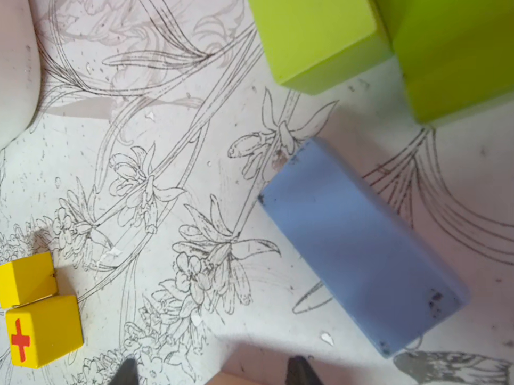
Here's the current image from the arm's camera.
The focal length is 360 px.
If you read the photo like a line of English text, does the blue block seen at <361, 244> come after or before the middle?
after
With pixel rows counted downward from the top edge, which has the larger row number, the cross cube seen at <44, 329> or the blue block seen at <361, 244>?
the cross cube
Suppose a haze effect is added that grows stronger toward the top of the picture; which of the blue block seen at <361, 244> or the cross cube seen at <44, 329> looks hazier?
the blue block
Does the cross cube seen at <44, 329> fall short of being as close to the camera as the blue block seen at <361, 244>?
yes
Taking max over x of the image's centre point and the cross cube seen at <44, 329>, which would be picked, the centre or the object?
the centre
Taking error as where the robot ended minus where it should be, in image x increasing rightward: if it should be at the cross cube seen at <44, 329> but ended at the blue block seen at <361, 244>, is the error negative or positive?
positive
